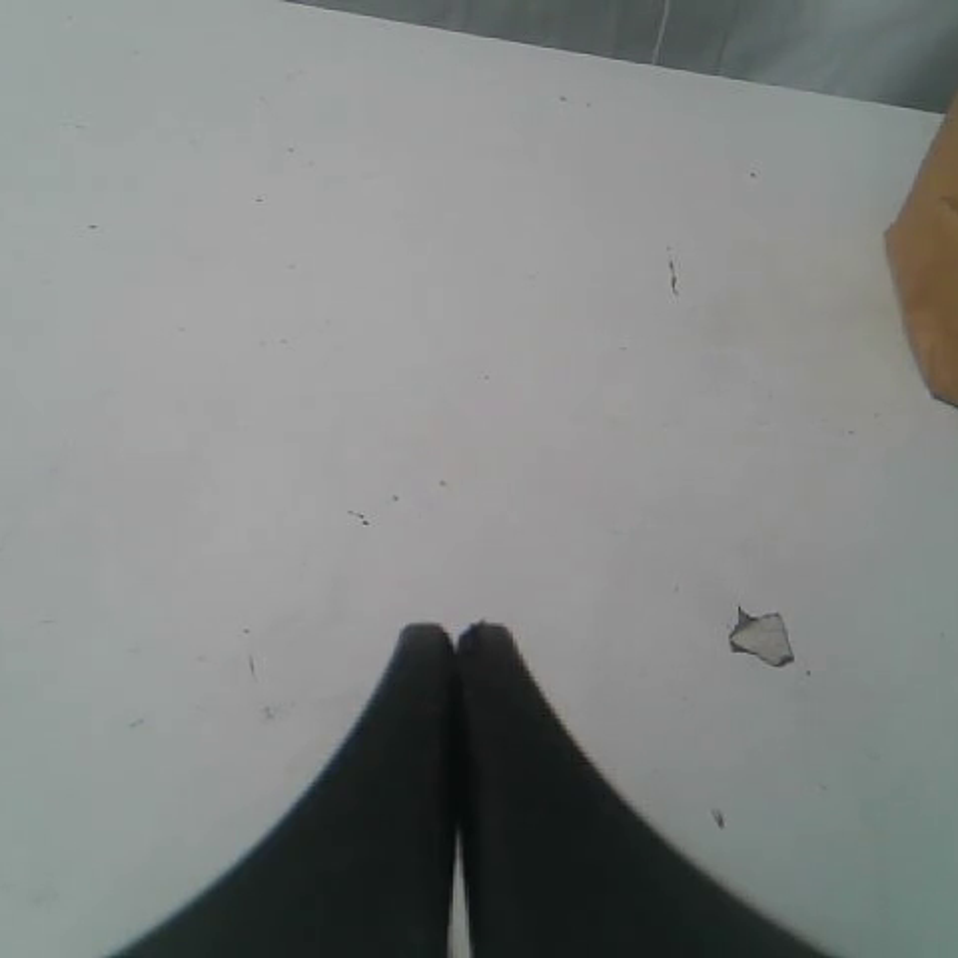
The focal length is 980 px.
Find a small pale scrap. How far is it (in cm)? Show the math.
Position in the image: (759, 637)
Edge pixels: (737, 625), (789, 645)
Apparent size = √((789 − 737)² + (645 − 625)²) = 56 px
Actual size ≈ 1.7 cm
Distance = focal length × actual size ÷ apparent size = 980 × 1.7 ÷ 56 = 29.8 cm
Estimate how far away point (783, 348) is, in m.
0.440
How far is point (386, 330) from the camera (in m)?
0.413
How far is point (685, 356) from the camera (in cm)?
42.6
